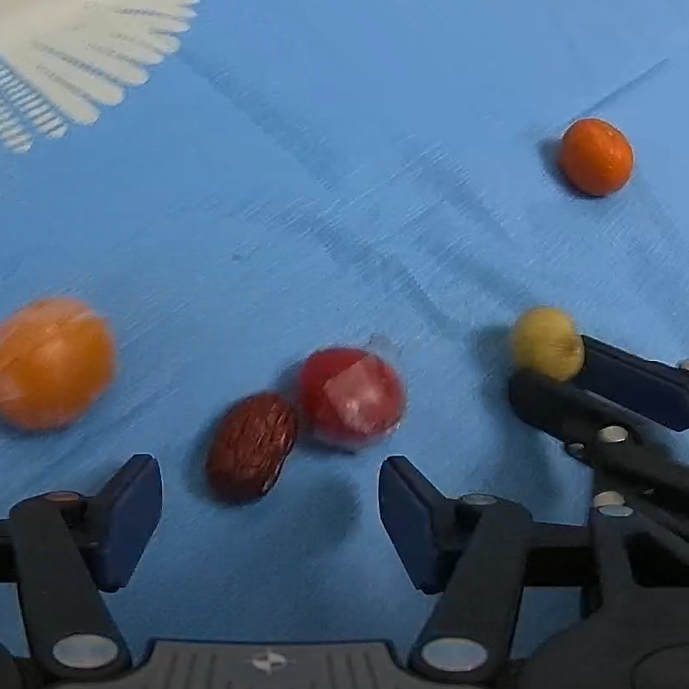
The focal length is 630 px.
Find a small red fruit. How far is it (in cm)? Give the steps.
Pixel: (351, 395)
Edge pixels: (331, 347), (372, 443)
Span in the image = √((372 - 331)² + (443 - 347)²) = 104 px
Real span ≈ 3.0 cm
Depth = focal length × real span / span in the image = 630 × 3.0 / 104 = 18.2 cm
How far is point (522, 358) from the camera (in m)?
0.199
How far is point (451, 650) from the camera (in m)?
0.060
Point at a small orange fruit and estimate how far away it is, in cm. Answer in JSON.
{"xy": [594, 151], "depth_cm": 24.6}
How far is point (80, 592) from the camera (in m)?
0.072
